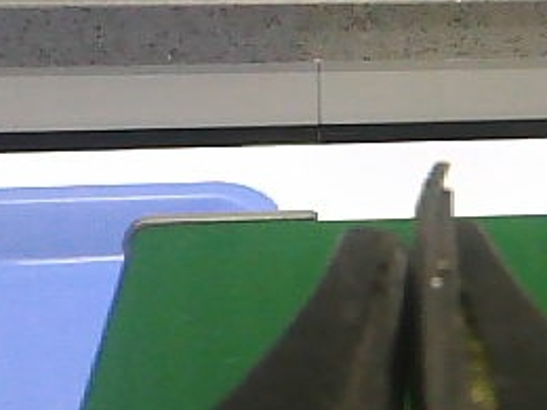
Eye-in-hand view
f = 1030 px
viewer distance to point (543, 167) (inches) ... 23.0
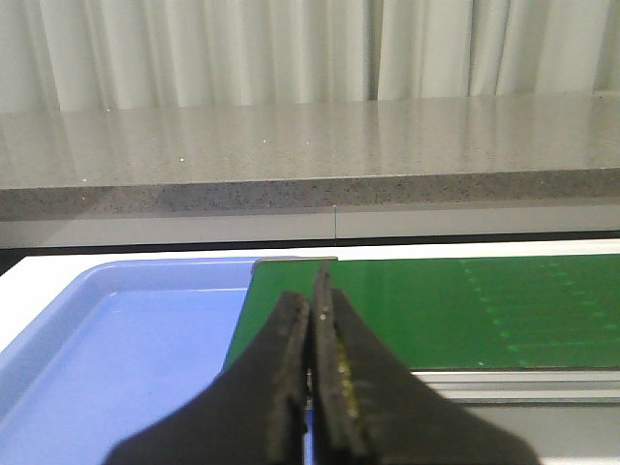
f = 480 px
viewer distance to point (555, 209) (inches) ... 22.9
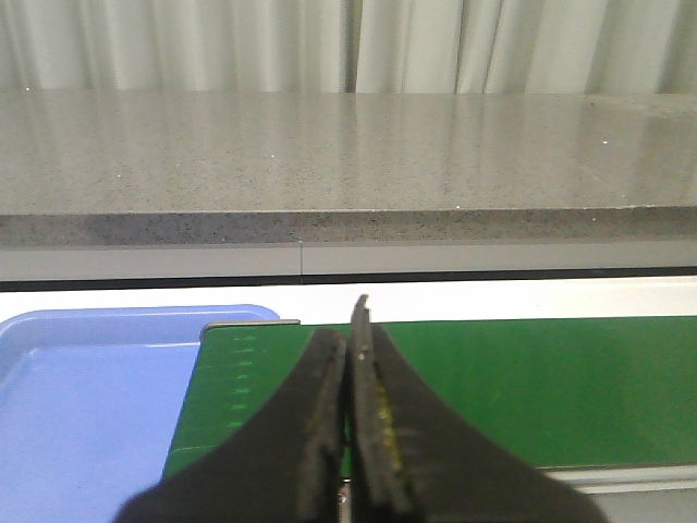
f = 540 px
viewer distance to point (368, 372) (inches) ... 3.6
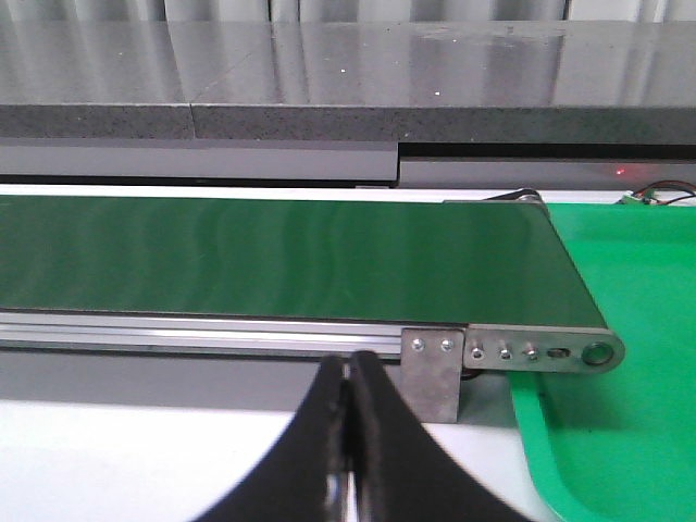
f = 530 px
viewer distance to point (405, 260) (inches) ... 13.6
